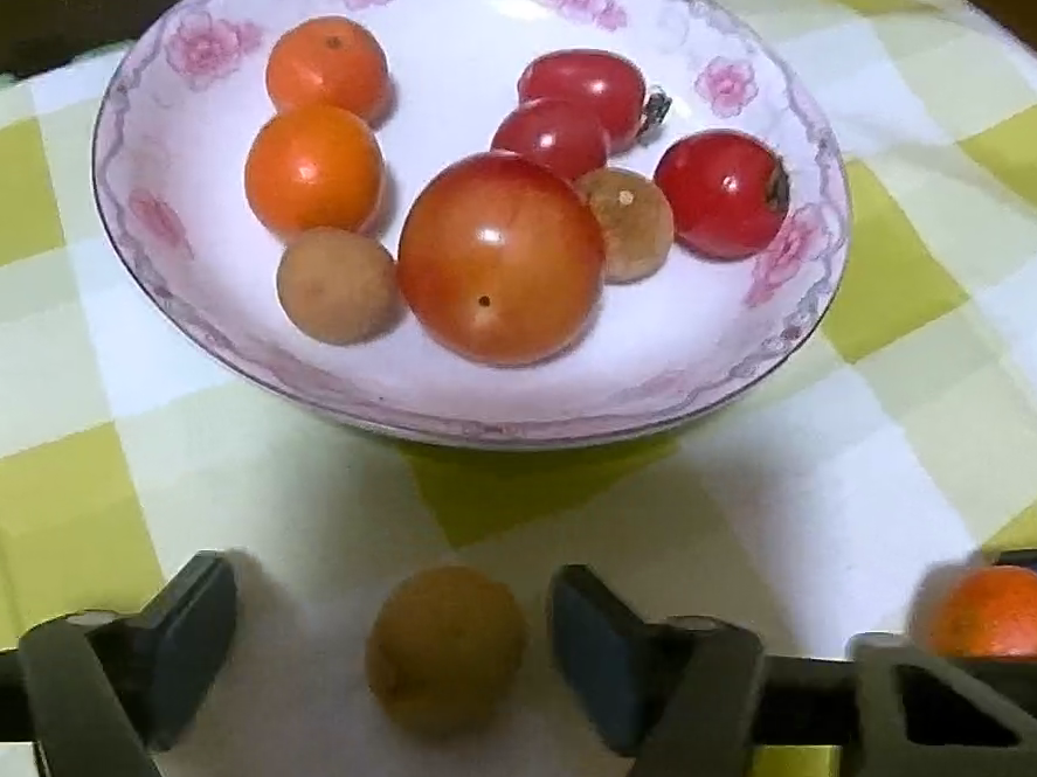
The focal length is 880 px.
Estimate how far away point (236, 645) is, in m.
0.164
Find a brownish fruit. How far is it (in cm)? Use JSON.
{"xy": [444, 649], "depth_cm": 14.4}
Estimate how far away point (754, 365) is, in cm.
16.5
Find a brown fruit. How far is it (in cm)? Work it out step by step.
Pixel: (633, 210)
Edges: (616, 169), (648, 275)
Apparent size = sqrt((648 - 616)^2 + (275 - 169)^2) = 111 px
Real size ≈ 2.6 cm
Distance from the camera = focal length * real size / apparent size = 880 * 2.6 / 111 = 20.6 cm
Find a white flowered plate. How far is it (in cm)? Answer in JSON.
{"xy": [463, 5], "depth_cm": 25.8}
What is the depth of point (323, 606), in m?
0.169
